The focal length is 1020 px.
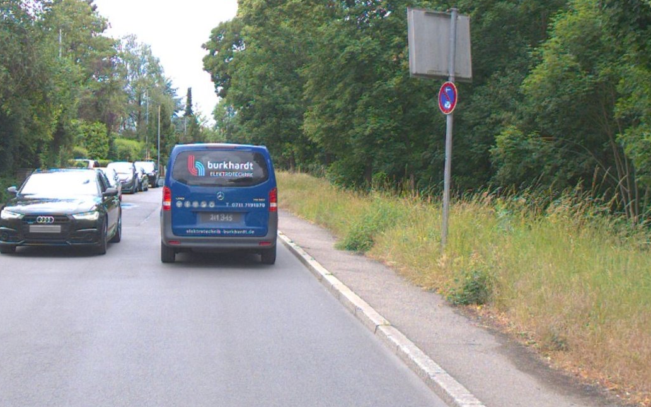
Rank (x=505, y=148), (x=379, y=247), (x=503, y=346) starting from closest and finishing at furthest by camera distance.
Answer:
(x=503, y=346), (x=379, y=247), (x=505, y=148)

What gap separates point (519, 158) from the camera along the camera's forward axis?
31.1 meters

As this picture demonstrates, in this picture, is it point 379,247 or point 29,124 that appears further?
point 29,124

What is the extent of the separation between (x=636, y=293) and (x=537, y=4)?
26.3 m

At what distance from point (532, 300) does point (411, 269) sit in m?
5.57

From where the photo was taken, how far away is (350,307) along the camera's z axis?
11.5 m

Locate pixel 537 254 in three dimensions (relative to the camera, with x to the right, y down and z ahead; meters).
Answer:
(2.37, 0.54, 11.69)

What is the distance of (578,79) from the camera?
2873 cm

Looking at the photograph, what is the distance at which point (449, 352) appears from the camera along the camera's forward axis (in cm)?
854

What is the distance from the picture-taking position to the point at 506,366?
801 cm

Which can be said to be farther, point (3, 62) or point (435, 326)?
point (3, 62)

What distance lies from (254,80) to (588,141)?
978 inches

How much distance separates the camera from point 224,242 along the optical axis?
49.5 ft

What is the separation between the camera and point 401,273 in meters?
14.8

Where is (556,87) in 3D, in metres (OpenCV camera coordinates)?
(6.59, -3.19, 29.86)

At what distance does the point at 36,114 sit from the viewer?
130ft

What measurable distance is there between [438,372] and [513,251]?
12.1 feet

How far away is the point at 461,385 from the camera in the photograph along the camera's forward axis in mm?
7116

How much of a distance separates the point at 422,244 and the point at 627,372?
7.16m

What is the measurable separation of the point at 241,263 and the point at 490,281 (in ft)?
20.6

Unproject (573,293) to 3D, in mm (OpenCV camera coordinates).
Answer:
(2130, 740, 9065)

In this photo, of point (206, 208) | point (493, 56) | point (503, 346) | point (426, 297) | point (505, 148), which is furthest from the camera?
point (493, 56)

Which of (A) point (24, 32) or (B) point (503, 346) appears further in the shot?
(A) point (24, 32)
